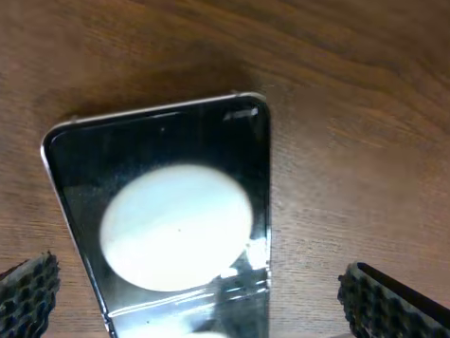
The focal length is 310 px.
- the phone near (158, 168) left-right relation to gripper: left
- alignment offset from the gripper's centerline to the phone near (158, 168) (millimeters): left: 14, then up: 29
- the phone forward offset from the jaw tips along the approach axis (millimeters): 17
